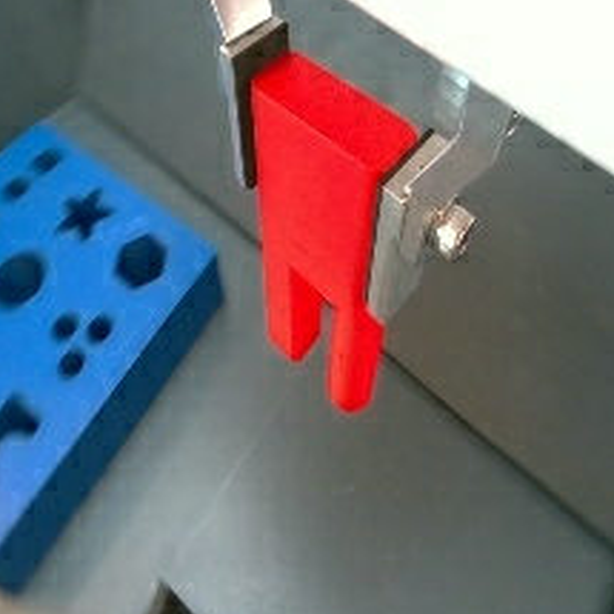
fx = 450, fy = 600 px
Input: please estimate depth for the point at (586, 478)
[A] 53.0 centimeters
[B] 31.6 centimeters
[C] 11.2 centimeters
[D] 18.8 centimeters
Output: B
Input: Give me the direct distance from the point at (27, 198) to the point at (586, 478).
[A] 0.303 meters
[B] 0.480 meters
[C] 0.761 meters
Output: B
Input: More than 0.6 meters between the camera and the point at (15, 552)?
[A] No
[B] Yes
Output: A
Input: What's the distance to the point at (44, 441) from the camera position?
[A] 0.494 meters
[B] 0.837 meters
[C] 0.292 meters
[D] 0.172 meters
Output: C
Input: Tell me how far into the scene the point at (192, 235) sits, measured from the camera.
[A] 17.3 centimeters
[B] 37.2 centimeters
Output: B
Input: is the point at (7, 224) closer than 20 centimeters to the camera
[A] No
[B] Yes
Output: A
